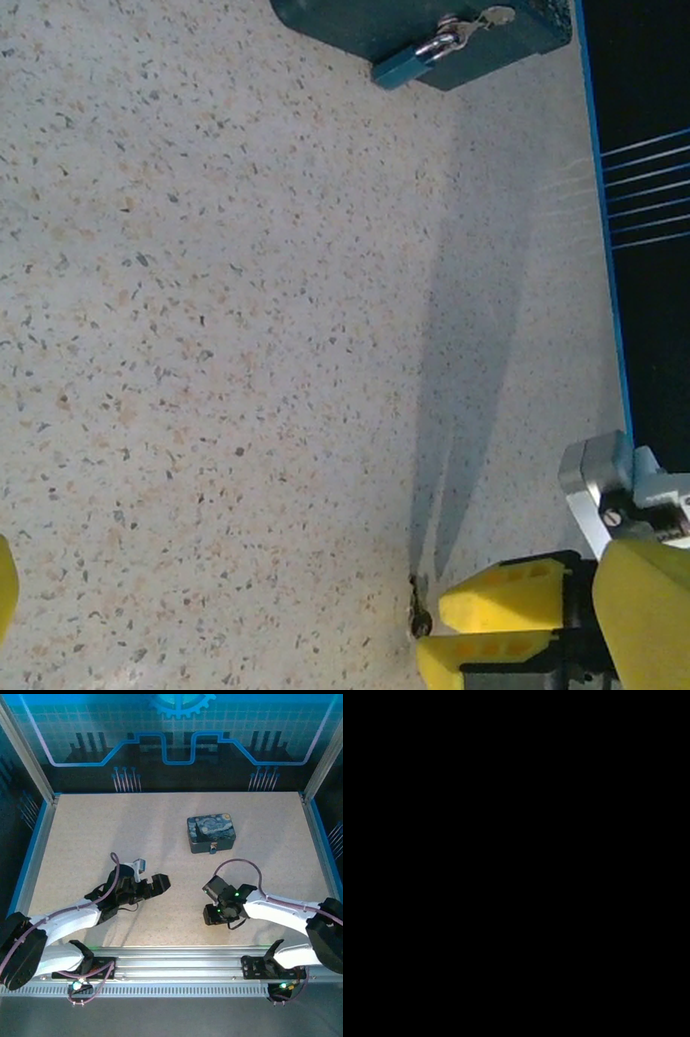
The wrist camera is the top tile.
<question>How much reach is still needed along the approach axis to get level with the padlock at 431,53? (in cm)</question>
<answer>25.7 centimeters</answer>
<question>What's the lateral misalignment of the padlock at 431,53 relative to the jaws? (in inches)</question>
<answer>right: 2.4 inches</answer>
